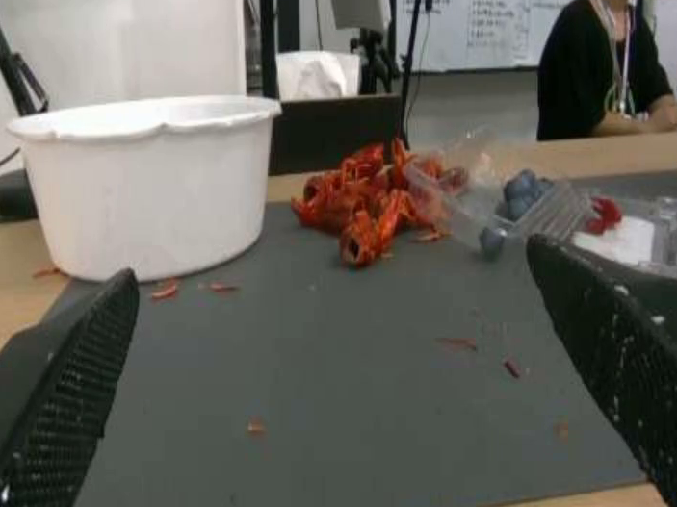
Of the pair the spot at pixel (x=492, y=61) and the bowl @ (x=142, y=185), the one farther out is the spot at pixel (x=492, y=61).
The range from the camera to the spot at pixel (x=419, y=122) is 2.91 metres.
The camera's distance to the spot at pixel (x=57, y=240) comes out to 0.33 metres.
